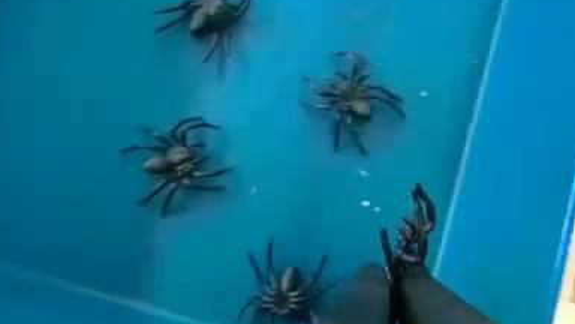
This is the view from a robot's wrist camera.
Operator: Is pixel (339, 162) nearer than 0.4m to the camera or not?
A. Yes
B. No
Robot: A
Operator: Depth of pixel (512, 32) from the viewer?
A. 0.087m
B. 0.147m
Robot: B
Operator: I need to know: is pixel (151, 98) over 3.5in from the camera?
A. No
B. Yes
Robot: B
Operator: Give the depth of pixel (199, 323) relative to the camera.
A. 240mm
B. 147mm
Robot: B
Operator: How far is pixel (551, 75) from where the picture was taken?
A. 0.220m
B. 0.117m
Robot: B
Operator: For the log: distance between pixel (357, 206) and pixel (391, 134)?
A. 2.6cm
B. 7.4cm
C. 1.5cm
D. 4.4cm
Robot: A
